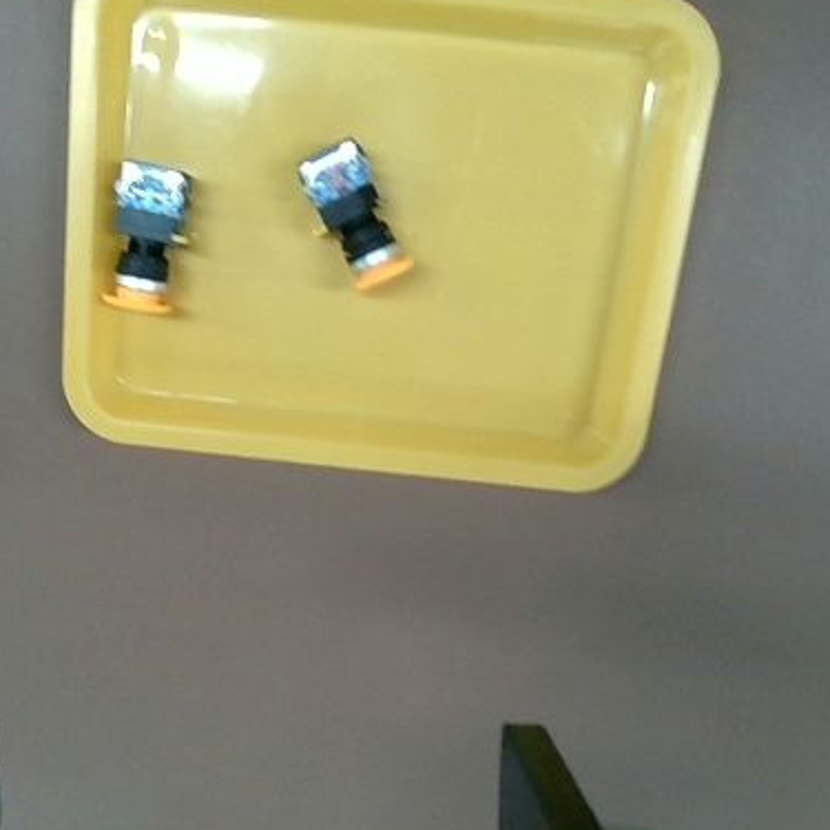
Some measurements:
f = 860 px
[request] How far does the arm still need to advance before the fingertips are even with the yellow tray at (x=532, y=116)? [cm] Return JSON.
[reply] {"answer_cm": 32.9}
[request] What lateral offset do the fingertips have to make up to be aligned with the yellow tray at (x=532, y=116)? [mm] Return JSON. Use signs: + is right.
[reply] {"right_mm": 134}
